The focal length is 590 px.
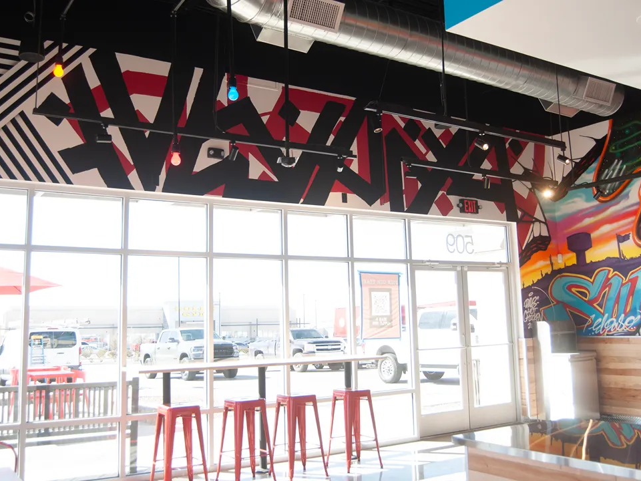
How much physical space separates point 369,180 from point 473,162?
1.94 meters

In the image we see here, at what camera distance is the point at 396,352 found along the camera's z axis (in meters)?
7.67

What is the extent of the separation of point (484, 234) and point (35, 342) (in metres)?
6.12

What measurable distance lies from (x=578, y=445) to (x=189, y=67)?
5.14 m

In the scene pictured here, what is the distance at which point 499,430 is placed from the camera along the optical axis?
10.8 feet

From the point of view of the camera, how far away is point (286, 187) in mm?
6846

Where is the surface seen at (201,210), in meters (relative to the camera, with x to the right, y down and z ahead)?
(-1.29, -0.33, 6.43)

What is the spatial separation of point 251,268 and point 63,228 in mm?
2038

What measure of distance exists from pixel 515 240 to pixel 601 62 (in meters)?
5.19

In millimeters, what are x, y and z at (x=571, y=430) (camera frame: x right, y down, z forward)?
(1303, 988, 3145)

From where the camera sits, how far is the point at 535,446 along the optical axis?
278 centimetres

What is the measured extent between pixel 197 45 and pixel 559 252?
6.12 m

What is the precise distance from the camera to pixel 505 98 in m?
8.40

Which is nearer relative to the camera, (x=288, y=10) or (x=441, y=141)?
(x=288, y=10)

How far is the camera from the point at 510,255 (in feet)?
29.3

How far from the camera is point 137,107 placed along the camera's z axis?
5.97 m

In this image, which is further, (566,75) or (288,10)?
(566,75)

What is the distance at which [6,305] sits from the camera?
5345 mm

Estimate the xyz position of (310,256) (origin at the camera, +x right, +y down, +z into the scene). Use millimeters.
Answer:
(-125, 186, 7055)

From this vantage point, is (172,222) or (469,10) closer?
(469,10)

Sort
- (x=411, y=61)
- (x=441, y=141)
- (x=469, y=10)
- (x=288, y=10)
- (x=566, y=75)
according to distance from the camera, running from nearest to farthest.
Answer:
(x=469, y=10) → (x=288, y=10) → (x=411, y=61) → (x=566, y=75) → (x=441, y=141)

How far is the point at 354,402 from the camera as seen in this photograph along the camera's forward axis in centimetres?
596

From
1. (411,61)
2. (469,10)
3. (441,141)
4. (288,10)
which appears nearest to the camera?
(469,10)
